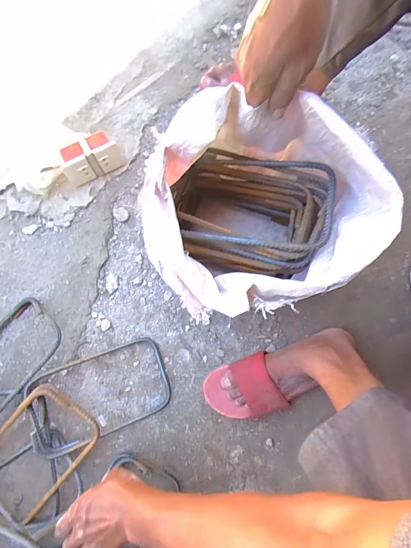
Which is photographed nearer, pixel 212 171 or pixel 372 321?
pixel 212 171

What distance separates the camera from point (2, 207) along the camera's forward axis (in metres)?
0.659

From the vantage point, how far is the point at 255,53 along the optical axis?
287 millimetres

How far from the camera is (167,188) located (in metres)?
0.393

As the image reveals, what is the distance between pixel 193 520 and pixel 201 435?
0.348 metres

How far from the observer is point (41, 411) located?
563mm

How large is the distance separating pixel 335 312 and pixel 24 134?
0.820 metres

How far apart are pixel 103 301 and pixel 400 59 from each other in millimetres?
930

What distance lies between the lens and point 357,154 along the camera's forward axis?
0.349m

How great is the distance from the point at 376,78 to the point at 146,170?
0.709 metres

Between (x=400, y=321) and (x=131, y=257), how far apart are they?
57.3 cm

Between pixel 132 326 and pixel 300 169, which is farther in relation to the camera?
pixel 132 326

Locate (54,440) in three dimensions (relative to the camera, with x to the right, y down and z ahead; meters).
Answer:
(-0.282, 0.311, 0.574)

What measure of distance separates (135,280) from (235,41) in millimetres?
623

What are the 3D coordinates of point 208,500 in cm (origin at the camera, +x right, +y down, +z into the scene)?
(0.3, 21.6, 29.3)

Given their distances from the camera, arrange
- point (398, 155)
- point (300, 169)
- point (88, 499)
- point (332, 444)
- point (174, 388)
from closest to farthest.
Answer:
point (332, 444)
point (88, 499)
point (300, 169)
point (174, 388)
point (398, 155)

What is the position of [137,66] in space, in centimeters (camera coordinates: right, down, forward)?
(-15.7, -47.8, 70.8)

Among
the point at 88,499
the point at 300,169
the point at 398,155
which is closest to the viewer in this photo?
the point at 88,499

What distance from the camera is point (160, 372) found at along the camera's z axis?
0.624m

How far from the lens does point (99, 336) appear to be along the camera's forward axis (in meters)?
0.634

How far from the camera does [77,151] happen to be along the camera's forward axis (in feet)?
2.009

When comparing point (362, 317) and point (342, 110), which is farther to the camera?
point (342, 110)

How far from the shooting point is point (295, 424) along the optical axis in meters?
0.597
